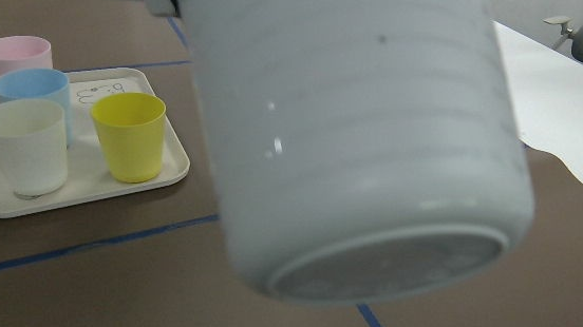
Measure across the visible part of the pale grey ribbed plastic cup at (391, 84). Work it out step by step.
Physical size ~ 7.2 cm
Edge pixels: (201, 122), (502, 63)
Size in the image = sqrt((502 - 201)**2 + (122 - 63)**2) = 307 px
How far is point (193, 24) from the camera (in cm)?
12.2
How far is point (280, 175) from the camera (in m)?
0.095
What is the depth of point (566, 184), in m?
0.674
